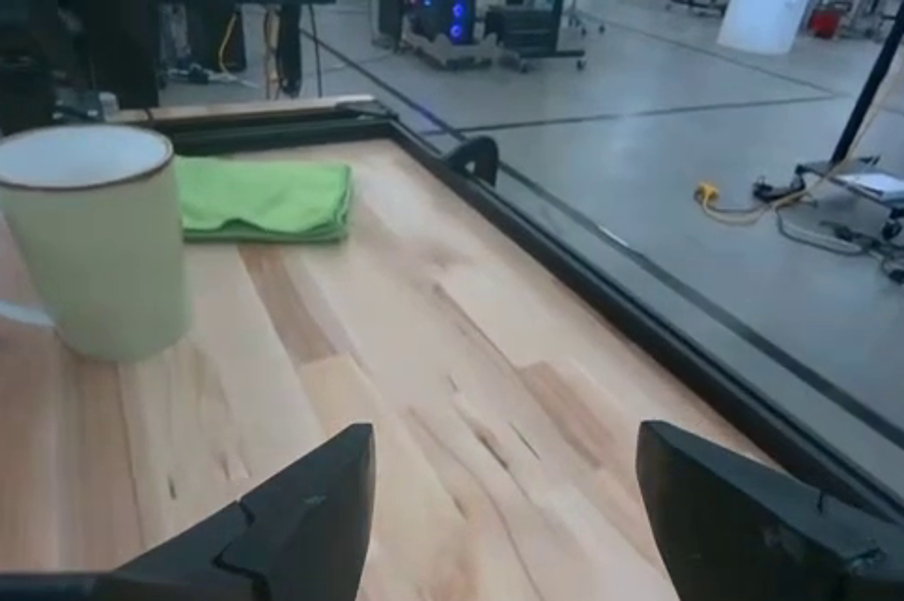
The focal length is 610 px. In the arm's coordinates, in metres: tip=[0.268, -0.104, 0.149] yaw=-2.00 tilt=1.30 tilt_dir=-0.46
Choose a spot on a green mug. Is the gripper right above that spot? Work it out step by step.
Green mug: at (92, 217)
Going straight down, the gripper lands: below the picture
Error right in the picture: about -0.187 m
Error up in the picture: about 0.210 m
Picture right, in the arm's axes = (cos(yaw), sin(yaw)) = (cos(-2.00), sin(-2.00)) = (-0.416, -0.909)
Picture up, in the arm's axes = (-sin(yaw), cos(yaw)) = (0.909, -0.416)
Move = error right * picture right + error up * picture up = -0.187 * (-0.416, -0.909) + 0.210 * (0.909, -0.416) = (0.269, 0.083) m
Target = tip + move = (0.268, -0.104) + (0.269, 0.083) = (0.537, -0.021) m
Distance to move = sqrt(0.269^2 + 0.083^2) = 0.282 m
Lined up (within 0.02 m)? 0.282 >= 0.02, so no
